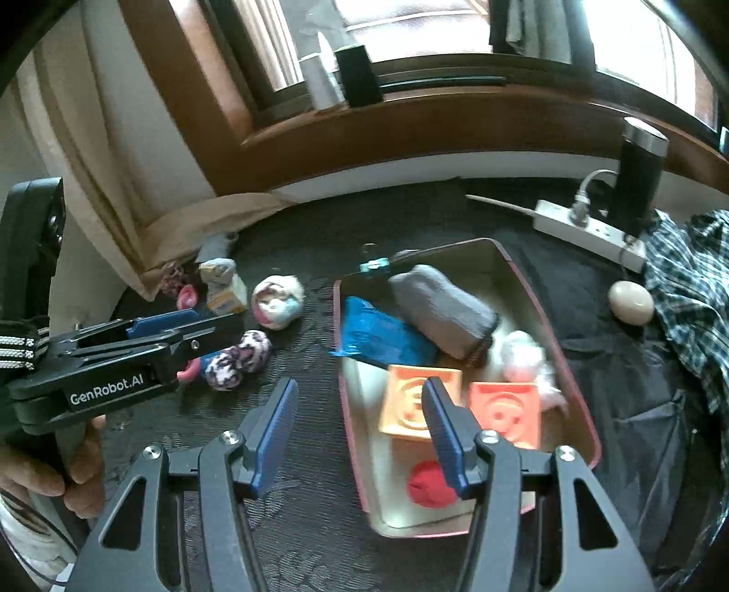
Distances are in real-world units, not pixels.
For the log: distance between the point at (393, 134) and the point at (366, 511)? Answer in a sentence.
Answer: The segment joining the point at (393, 134) and the point at (366, 511) has a length of 0.493 metres.
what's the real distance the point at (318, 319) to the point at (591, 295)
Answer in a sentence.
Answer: The estimated distance from the point at (591, 295) to the point at (318, 319) is 0.340 metres.
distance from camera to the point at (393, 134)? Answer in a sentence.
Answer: From the lens, the point at (393, 134) is about 0.393 metres away.
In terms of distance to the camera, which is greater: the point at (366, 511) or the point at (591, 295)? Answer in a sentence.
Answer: In terms of distance to the camera, between the point at (366, 511) and the point at (591, 295) the larger belongs to the point at (591, 295).
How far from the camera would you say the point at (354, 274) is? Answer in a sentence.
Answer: The z-distance from the camera to the point at (354, 274) is 0.282 metres.
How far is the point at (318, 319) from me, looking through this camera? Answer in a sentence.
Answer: The range from the camera to the point at (318, 319) is 0.336 metres.
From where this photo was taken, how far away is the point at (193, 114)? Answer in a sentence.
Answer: The range from the camera to the point at (193, 114) is 0.348 metres.
